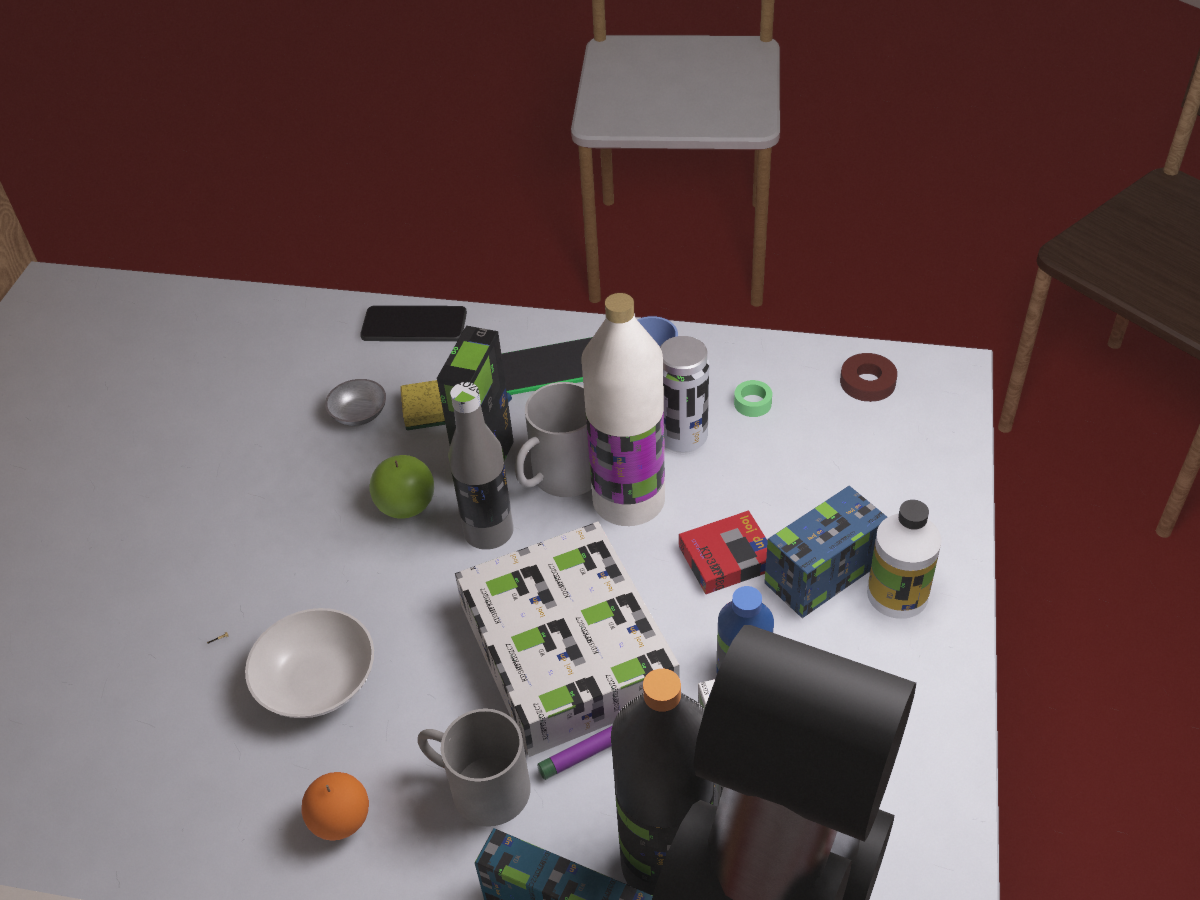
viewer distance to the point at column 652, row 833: 1.13 m
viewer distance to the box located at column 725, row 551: 1.48 m
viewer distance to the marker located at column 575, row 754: 1.32 m
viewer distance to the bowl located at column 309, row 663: 1.43 m
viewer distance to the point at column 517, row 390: 1.70 m
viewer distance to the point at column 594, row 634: 1.37 m
